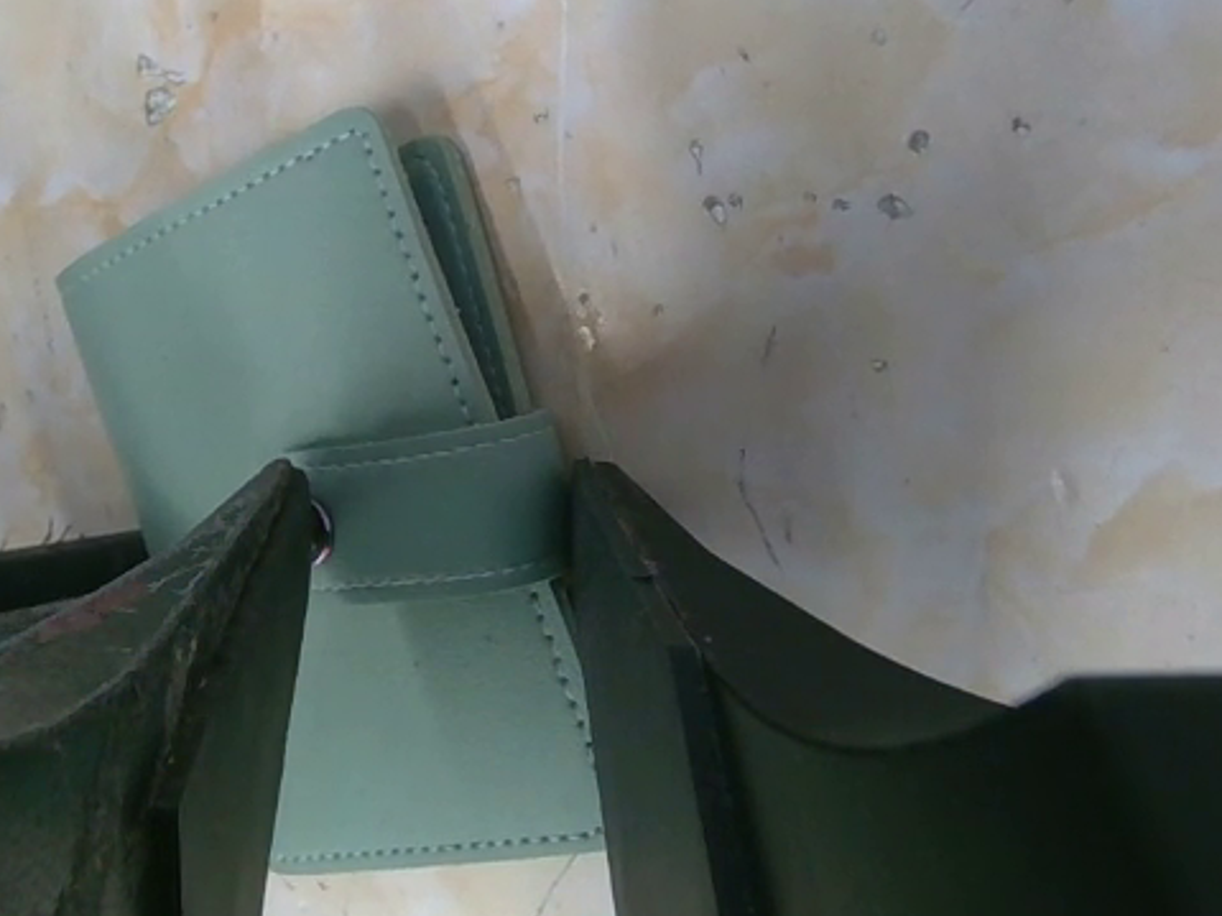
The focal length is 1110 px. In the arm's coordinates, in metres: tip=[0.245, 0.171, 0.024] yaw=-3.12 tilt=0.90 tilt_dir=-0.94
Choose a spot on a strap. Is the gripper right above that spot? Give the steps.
Strap: at (440, 501)
Going straight down, the gripper lands at: (446, 480)
Gap right in the image ≈ 0.001 m
Gap up in the image ≈ -0.002 m
Image right, in the arm's axes = (cos(yaw), sin(yaw)) = (cos(-3.12), sin(-3.12)) = (-1.000, -0.022)
Image up, in the arm's axes = (-sin(yaw), cos(yaw)) = (0.022, -1.000)
Move = gap right × image right + gap up × image up = 0.001 × (-1.000, -0.022) + (-0.002) × (0.022, -1.000) = (-0.001, 0.002) m
Target = tip + move = (0.245, 0.171) + (-0.001, 0.002) = (0.244, 0.173) m
Length of the move = √((-0.001)² + 0.002²) = 0.002 m
Lined up (within 0.02 m)? 0.002 < 0.02, so yes
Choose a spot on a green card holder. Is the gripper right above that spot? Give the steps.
Green card holder: at (289, 327)
Going straight down, the gripper lands at: (446, 480)
Gap right in the image ≈ -0.027 m
Gap up in the image ≈ 0.019 m
Image right, in the arm's axes = (cos(yaw), sin(yaw)) = (cos(-3.12), sin(-3.12)) = (-1.000, -0.022)
Image up, in the arm's axes = (-sin(yaw), cos(yaw)) = (0.022, -1.000)
Move = gap right × image right + gap up × image up = -0.027 × (-1.000, -0.022) + 0.019 × (0.022, -1.000) = (0.027, -0.018) m
Target = tip + move = (0.245, 0.171) + (0.027, -0.018) = (0.272, 0.153) m
Length of the move = √(0.027² + (-0.018)²) = 0.032 m
Lined up (within 0.02 m)? 0.032 ≥ 0.02, so no
